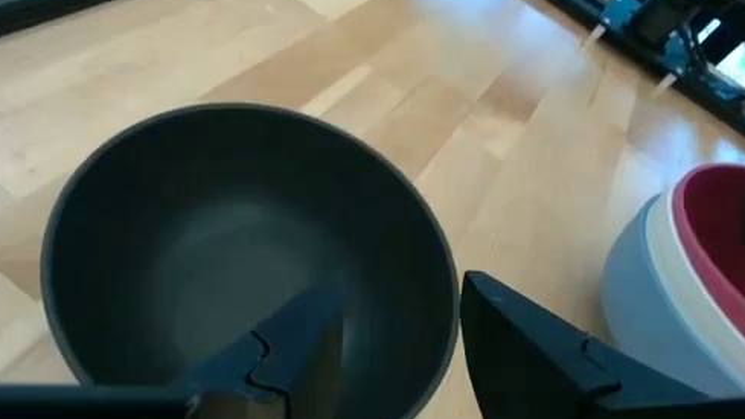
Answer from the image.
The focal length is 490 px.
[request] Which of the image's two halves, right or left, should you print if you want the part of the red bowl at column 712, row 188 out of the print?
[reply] left
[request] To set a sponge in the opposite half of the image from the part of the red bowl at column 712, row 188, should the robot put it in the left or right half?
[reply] left
